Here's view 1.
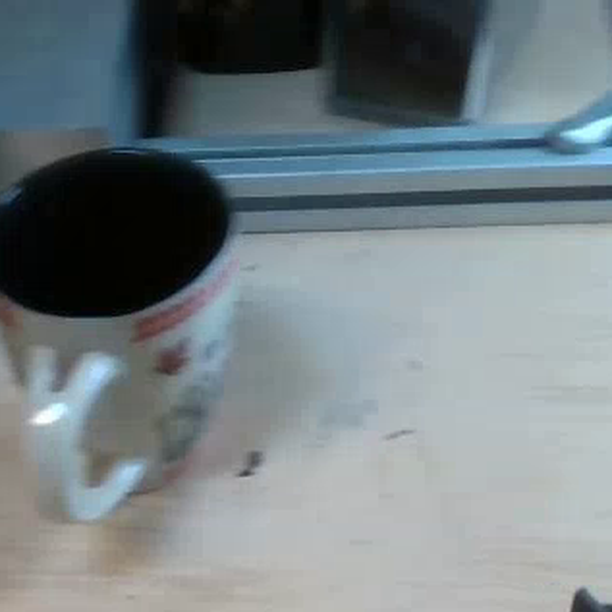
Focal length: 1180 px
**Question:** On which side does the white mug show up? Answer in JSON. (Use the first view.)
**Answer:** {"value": "left"}

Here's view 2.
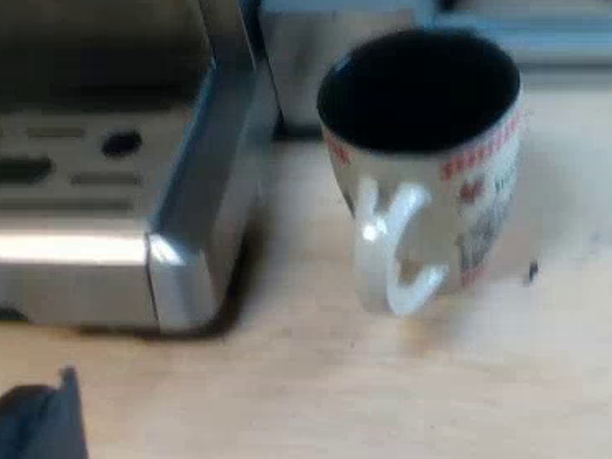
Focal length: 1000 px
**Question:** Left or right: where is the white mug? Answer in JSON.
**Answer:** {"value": "right"}

